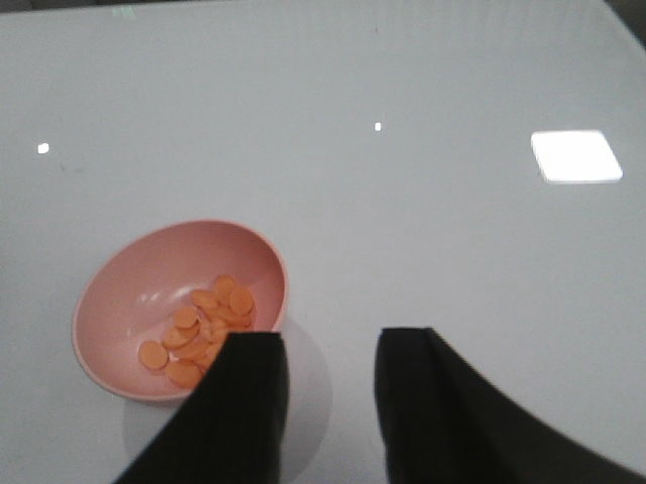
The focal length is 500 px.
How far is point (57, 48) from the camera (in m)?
0.681
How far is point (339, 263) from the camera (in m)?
0.392
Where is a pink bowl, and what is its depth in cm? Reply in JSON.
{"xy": [128, 301], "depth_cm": 34.8}
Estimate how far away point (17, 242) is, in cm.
43.7
